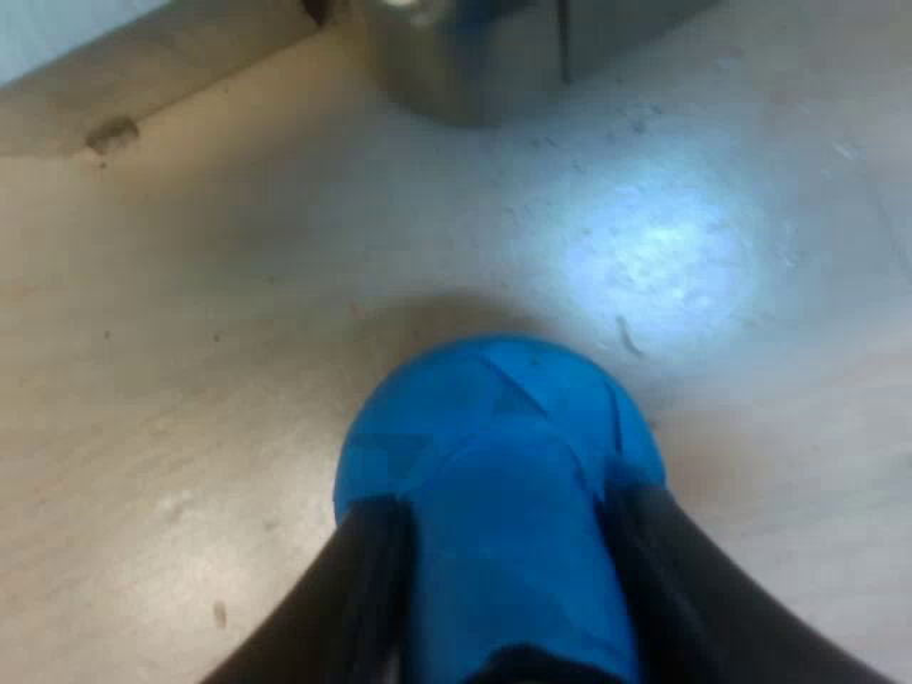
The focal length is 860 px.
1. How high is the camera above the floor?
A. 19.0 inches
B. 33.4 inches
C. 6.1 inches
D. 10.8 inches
C
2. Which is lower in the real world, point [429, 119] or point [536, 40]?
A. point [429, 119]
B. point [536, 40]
A
